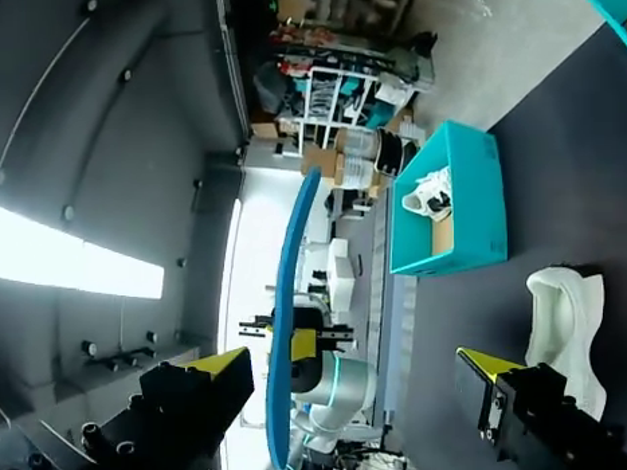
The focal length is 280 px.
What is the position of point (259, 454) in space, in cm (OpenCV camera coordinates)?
(-116.5, 397.6, 398.1)

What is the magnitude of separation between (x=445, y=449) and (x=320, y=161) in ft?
8.89

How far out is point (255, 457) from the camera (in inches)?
156.42

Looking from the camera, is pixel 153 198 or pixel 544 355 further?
pixel 153 198

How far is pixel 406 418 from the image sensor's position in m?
0.82

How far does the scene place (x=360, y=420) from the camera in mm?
2298

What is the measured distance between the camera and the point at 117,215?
274.6cm

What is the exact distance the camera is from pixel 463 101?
1999mm

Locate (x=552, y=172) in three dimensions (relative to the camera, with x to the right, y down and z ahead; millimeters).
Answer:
(408, -118, 351)

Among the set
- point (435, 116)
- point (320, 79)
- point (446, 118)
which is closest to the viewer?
point (446, 118)

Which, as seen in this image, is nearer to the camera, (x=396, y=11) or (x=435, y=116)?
(x=435, y=116)

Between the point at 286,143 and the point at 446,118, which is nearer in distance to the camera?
the point at 446,118

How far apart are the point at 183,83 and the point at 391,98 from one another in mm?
2851

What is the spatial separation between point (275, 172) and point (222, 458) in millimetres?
5636

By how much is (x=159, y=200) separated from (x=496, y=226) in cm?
419.6

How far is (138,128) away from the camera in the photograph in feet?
9.27

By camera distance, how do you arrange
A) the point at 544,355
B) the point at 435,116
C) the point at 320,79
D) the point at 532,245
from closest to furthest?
1. the point at 544,355
2. the point at 532,245
3. the point at 435,116
4. the point at 320,79

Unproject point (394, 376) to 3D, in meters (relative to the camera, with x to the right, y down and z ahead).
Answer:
(0.369, 0.678, 1.185)

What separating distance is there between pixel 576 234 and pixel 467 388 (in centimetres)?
40.8

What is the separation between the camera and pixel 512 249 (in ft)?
1.49

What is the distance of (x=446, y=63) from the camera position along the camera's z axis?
7.619 feet

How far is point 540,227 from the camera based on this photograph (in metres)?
0.38

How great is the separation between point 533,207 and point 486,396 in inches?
19.51
